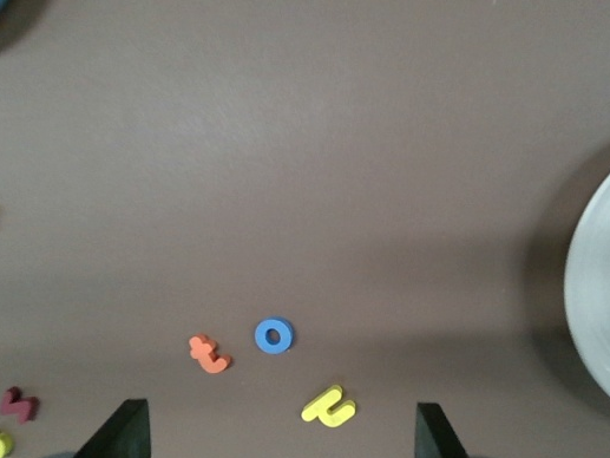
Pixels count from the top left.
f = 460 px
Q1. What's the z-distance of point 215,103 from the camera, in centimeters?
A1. 30.6

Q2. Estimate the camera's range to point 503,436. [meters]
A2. 0.299

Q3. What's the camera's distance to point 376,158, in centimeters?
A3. 29.3

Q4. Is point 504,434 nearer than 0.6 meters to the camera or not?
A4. yes

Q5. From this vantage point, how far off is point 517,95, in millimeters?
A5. 274

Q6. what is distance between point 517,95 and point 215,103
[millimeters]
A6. 190

